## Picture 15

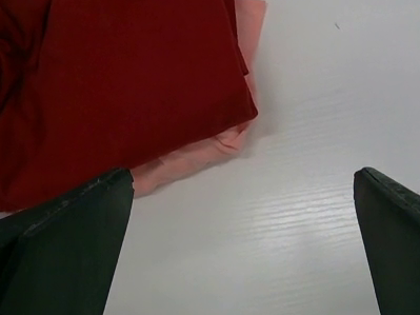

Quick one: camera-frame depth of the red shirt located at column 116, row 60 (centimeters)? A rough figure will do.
34

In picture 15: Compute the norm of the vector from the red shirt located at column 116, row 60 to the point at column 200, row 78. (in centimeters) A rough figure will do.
8

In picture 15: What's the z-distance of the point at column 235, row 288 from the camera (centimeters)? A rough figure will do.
33

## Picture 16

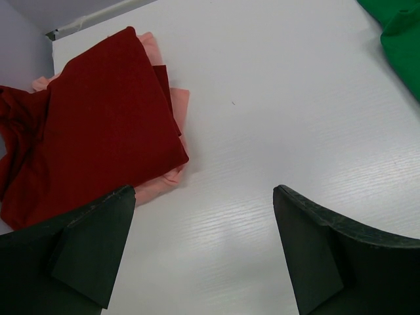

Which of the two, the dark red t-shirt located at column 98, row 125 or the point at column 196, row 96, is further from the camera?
point at column 196, row 96

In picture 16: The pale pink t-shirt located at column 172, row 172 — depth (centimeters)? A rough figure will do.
32

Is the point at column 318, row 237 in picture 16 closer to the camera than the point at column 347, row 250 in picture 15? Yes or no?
yes

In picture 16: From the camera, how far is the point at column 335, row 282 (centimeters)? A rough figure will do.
7

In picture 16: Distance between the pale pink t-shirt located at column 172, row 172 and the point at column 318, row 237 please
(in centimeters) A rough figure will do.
25

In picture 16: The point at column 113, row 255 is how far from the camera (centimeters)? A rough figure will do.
12

